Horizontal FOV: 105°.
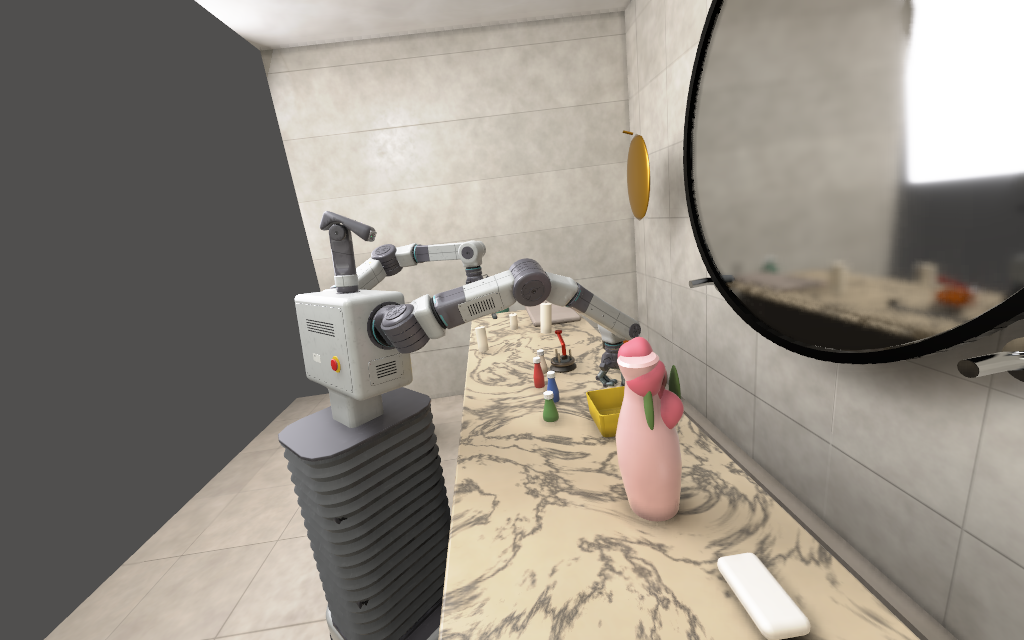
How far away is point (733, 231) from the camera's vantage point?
5.648ft

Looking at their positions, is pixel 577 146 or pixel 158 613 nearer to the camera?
pixel 158 613

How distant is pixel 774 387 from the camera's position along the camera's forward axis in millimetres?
1859

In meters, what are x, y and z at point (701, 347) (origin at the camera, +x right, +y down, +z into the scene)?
(1.196, 0.174, 2.480)

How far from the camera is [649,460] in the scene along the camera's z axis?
28.97 inches

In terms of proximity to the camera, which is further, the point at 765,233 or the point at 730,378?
the point at 730,378

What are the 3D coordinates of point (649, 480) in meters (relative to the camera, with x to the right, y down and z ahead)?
(0.262, 0.306, 0.749)

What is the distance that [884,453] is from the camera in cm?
135.2

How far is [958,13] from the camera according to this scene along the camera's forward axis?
85.1 centimetres

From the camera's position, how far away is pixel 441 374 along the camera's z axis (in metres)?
3.499

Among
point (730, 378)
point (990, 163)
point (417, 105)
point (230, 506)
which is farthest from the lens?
point (417, 105)

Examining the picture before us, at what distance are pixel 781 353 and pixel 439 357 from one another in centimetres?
251.1

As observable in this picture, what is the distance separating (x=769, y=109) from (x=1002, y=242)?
84.5cm

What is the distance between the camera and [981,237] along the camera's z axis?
34.06 inches

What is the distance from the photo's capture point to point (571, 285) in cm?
103.9

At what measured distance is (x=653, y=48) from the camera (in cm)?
256.0

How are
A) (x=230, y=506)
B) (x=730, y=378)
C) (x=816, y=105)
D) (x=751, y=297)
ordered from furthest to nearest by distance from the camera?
1. (x=230, y=506)
2. (x=730, y=378)
3. (x=751, y=297)
4. (x=816, y=105)

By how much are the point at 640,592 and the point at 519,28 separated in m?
3.430

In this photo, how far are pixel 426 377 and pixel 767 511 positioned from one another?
2999mm

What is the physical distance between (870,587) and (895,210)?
4.293 feet

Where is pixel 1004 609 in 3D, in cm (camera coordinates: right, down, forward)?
(133.8, 78.7, 106.8)

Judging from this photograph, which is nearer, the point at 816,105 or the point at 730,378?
the point at 816,105

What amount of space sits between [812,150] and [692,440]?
3.341 ft
